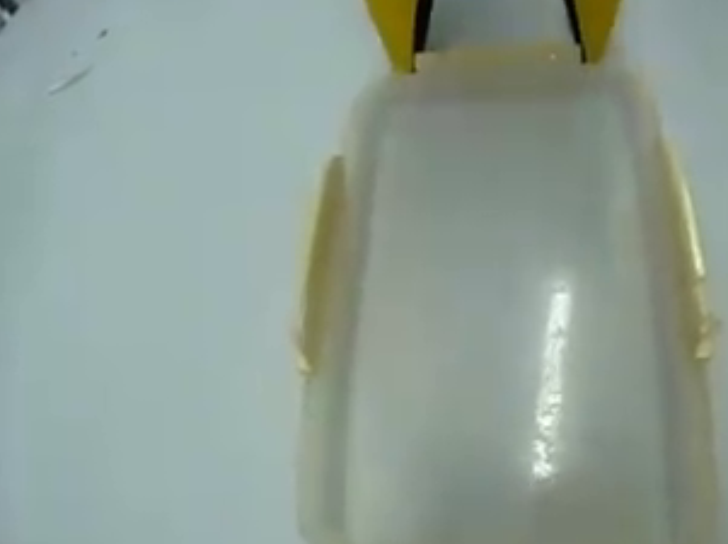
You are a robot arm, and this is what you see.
The actual distance between pixel column 339, row 419 and pixel column 412, row 332 is close to 34 millimeters.
Of pixel column 339, row 419 and pixel column 448, row 13, the one with the larger depth is pixel column 448, row 13.
Pixel column 378, row 148 sits 190 millimeters from the camera.
By my estimate, pixel column 257, row 124 is 224 millimeters from the camera.
From where the picture was taken, pixel column 247, row 155 is about 215 millimeters away.
Seen from the camera, pixel column 110, row 76 lies at a depth of 322 millimeters.
